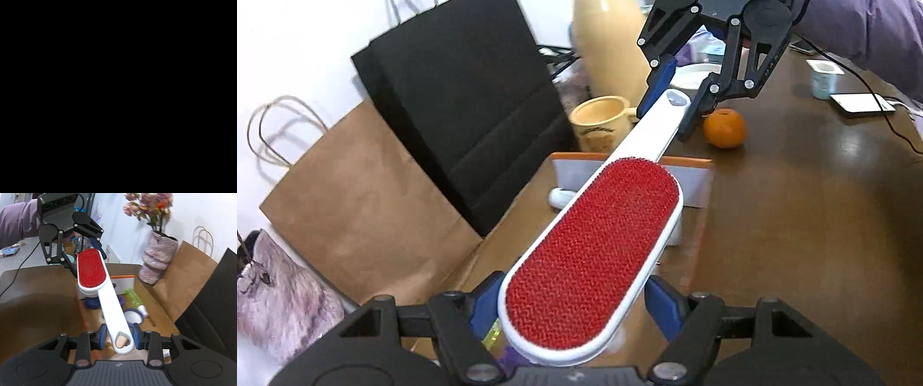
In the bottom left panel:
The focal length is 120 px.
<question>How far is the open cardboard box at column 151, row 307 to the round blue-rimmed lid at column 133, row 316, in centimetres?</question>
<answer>6.6 centimetres</answer>
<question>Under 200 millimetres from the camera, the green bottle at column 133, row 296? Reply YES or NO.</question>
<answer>NO</answer>
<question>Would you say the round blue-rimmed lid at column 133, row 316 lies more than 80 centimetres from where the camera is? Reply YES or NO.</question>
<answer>NO</answer>
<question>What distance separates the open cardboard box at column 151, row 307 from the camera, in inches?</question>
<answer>15.9 inches</answer>
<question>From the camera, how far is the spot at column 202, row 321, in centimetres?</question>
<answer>29.7 centimetres</answer>
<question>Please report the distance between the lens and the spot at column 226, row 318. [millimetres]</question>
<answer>225 millimetres</answer>
